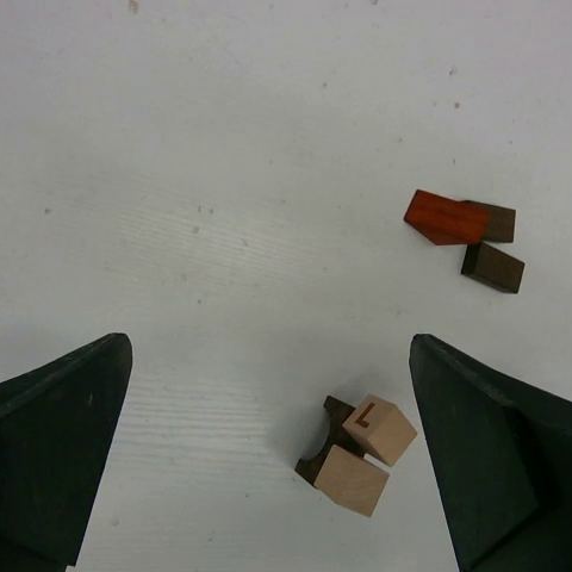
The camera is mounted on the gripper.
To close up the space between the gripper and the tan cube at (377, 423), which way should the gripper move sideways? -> Right
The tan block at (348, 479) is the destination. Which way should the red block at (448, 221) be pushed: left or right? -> Left
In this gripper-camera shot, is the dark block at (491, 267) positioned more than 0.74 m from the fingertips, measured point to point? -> No
